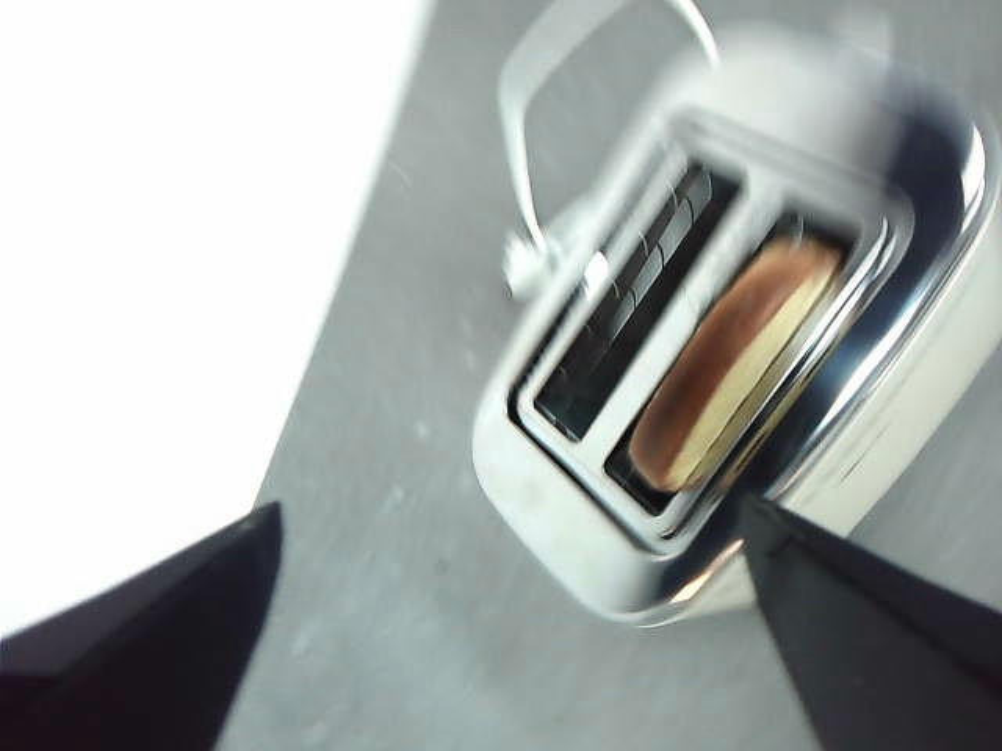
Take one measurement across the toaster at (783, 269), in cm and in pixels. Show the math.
Actual size ≈ 24.8 cm
Endpoints: (529, 547), (946, 92)
Apparent size = √((946 - 529)² + (547 - 92)²) = 617 px
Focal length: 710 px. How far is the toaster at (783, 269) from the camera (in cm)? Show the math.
Depth = focal length × actual size / apparent size = 710 × 24.8 / 617 = 28.5 cm
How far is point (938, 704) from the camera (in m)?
0.08
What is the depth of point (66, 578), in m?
0.67
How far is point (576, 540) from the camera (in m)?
0.32
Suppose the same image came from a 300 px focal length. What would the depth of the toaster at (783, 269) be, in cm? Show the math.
Depth = focal length × actual size / apparent size = 300 × 24.8 / 617 = 12.1 cm
